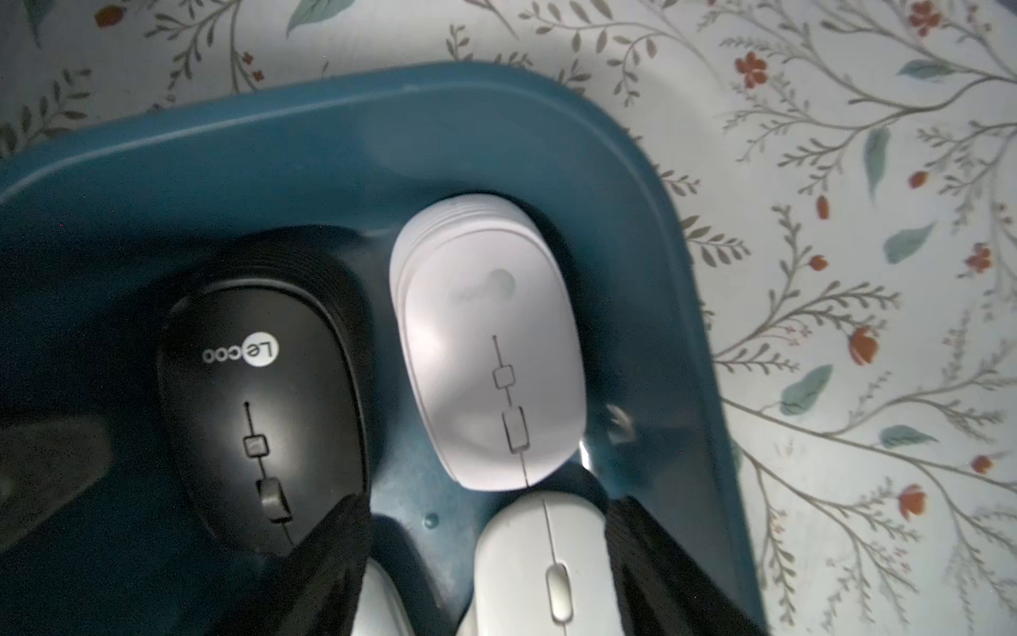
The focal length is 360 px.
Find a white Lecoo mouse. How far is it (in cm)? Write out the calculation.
Location: (489, 336)
Endpoints: (405, 362), (574, 322)
Size in pixels = √((574 - 405)² + (362 - 322)²) = 174 px
True size ≈ 5.3 cm
Depth = focal length · true size / size in pixels = 360 · 5.3 / 174 = 11.0 cm
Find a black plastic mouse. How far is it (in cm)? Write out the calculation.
Location: (262, 352)
Endpoints: (161, 395), (365, 398)
Size in pixels = √((365 - 161)² + (398 - 395)²) = 204 px
True size ≈ 5.9 cm
Depth = focal length · true size / size in pixels = 360 · 5.9 / 204 = 10.4 cm
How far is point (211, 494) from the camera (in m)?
0.110
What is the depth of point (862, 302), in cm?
16.4
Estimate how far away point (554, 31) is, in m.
0.147
